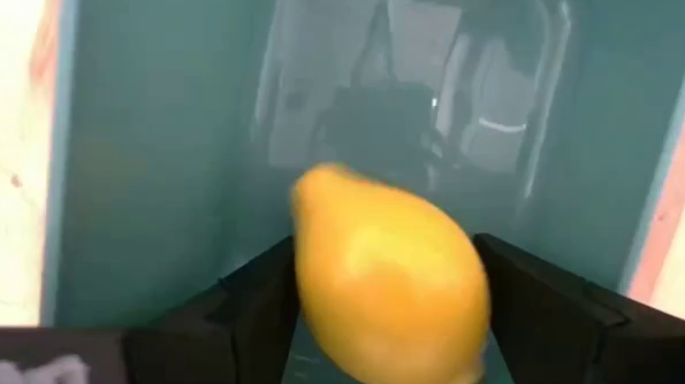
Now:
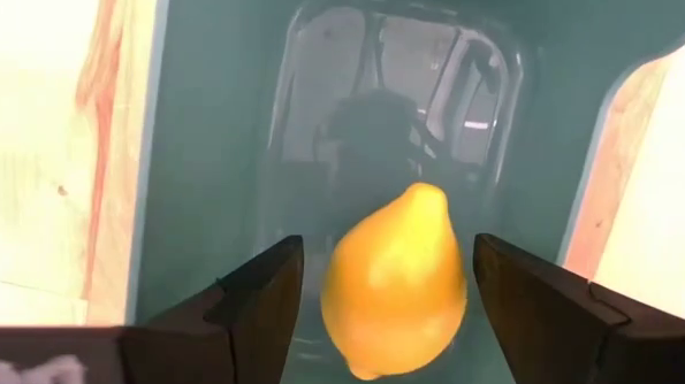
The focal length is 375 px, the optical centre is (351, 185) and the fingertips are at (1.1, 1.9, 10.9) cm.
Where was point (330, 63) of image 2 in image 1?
[329, 41]
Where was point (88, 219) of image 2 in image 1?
[42, 215]
